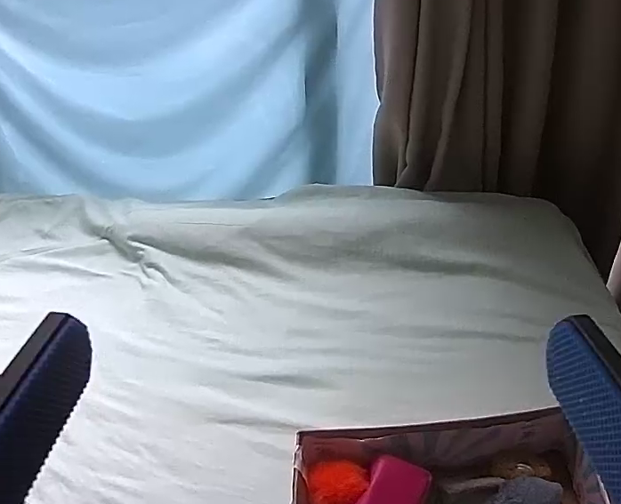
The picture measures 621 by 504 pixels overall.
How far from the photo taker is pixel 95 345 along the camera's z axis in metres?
0.766

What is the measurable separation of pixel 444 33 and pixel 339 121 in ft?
1.348

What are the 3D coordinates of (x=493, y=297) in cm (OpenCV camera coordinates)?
(27.6, 7.5, 79.9)

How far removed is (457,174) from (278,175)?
451 mm

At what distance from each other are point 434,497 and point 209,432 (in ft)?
0.935

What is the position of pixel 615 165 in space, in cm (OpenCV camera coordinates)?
(59.4, -14.9, 93.7)

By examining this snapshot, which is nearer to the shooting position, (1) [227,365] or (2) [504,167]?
(1) [227,365]

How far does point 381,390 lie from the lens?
0.695m

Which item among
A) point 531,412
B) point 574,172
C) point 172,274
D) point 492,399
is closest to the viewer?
point 531,412

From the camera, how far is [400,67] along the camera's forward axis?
0.855 metres

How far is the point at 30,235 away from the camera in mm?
972

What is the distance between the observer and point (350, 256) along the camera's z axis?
0.876m

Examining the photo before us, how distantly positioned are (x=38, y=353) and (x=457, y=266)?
80.4cm

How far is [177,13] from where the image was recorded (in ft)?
3.386

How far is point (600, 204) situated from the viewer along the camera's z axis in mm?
1001

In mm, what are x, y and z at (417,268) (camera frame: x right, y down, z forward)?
(169, 29, 856)

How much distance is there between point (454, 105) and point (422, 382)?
0.473m

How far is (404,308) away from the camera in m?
0.799

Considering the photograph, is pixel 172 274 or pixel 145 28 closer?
pixel 172 274

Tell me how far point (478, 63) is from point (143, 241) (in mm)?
650

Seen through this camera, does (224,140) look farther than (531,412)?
Yes

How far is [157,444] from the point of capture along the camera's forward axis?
0.644 metres

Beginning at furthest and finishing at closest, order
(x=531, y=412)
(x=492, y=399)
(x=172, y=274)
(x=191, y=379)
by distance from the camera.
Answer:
(x=172, y=274)
(x=191, y=379)
(x=492, y=399)
(x=531, y=412)
